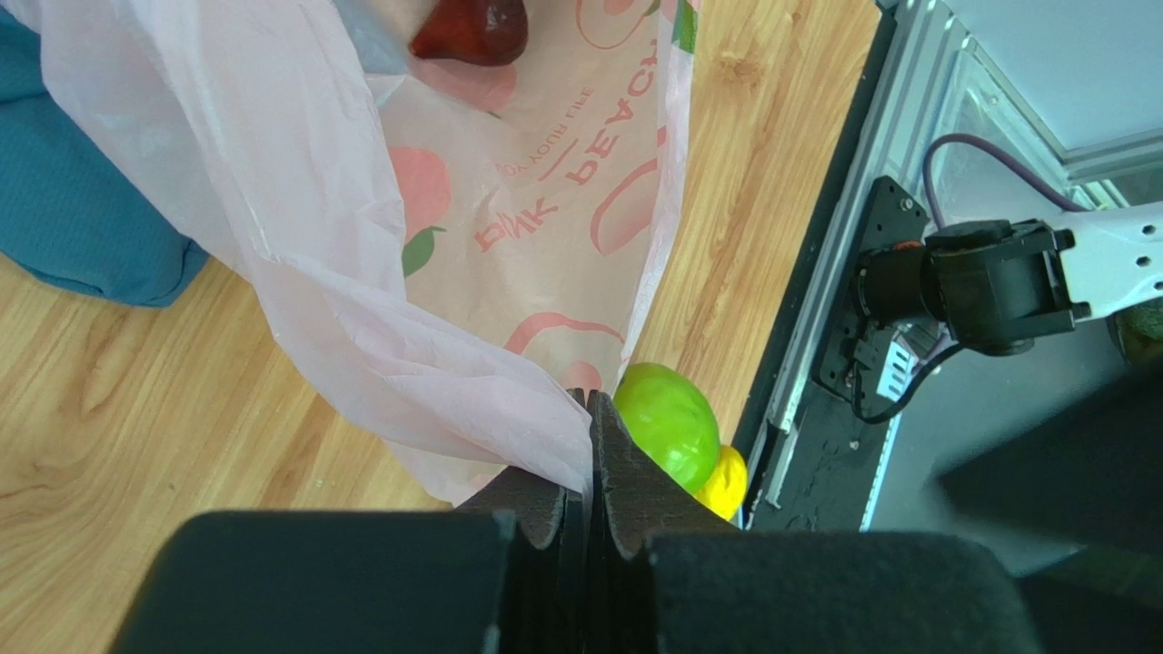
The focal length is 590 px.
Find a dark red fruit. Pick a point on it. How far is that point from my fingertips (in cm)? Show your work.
Where the fingertips would meet: pixel (586, 408), depth ≈ 14.9 cm
Dark red fruit: pixel (474, 30), depth ≈ 31.9 cm
Ahead = object depth − fingertip depth = 31.9 − 14.9 = 17.0 cm
Right of the fingertips ≈ -6.2 cm
Down from the fingertips ≈ -18.3 cm
Straight-line distance = √(ahead² + right² + down²) = √(17.0² + (-6.2)² + (-18.3)²) = 25.7 cm
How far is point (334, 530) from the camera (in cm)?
3.3
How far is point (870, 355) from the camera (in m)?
0.49
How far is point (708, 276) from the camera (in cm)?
43.3
